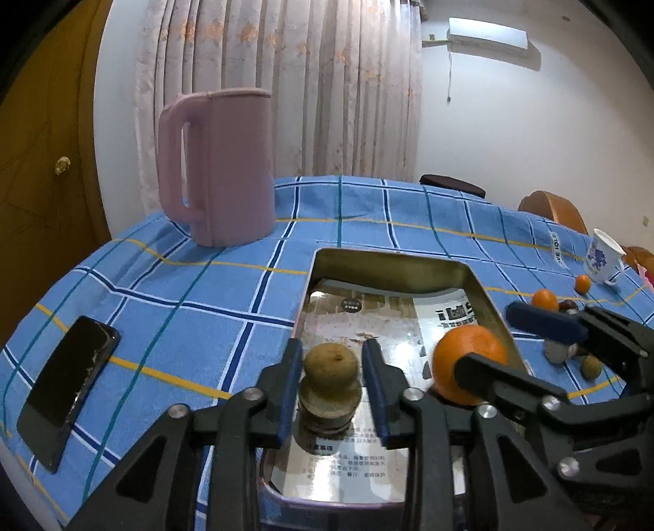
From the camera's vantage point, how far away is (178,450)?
0.154 feet

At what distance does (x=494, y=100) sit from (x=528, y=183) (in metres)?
0.904

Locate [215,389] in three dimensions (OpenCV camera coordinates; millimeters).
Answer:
(-77, 73, 146)

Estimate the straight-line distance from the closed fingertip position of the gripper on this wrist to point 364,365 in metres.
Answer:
0.030

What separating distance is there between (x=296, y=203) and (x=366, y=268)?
24.2 centimetres

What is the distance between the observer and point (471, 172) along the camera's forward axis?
212.4 cm

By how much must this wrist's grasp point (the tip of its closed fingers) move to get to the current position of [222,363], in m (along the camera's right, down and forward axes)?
(-0.077, 0.025, 0.034)

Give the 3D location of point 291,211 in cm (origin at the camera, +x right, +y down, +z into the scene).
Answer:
(-6.5, -12.0, 41.6)

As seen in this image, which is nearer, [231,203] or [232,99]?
[232,99]

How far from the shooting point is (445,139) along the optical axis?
209.5cm

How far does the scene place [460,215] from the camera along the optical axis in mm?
395

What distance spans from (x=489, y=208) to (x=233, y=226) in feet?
1.459

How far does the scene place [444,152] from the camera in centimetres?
217.7

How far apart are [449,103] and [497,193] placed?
1066 mm

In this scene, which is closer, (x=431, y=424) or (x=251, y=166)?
(x=431, y=424)

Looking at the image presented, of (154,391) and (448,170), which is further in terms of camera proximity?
(448,170)

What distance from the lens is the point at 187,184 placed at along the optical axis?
0.280 m

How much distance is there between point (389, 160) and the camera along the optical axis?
6.443 feet

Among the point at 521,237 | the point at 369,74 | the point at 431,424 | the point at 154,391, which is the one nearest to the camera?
the point at 431,424

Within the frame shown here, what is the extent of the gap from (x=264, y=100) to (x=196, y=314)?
272 mm

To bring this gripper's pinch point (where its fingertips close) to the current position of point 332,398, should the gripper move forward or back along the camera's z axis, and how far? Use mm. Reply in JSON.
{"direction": "back", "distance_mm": 18}

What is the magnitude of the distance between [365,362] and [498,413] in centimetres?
6.0

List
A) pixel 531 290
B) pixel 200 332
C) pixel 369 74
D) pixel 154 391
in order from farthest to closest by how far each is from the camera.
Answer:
1. pixel 369 74
2. pixel 531 290
3. pixel 200 332
4. pixel 154 391

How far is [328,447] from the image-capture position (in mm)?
121

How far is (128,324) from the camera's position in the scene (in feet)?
0.593

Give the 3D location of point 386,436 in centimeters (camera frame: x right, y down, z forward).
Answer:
(1.7, 4.7, 6.4)

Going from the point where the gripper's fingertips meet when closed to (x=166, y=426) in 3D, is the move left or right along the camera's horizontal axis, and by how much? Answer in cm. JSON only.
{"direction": "left", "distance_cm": 4.9}
